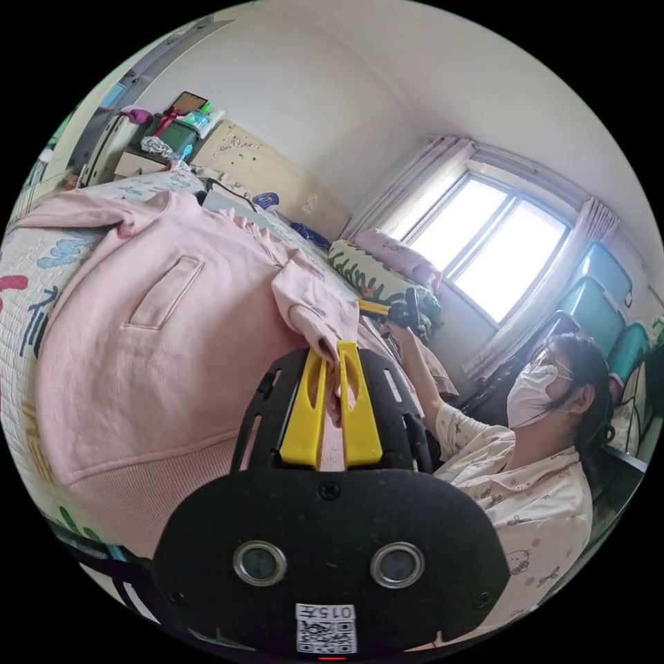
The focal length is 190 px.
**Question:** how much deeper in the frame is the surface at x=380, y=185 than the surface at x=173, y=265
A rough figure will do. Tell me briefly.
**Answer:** It's 6 ft farther away.

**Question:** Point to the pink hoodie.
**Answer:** x=166, y=332

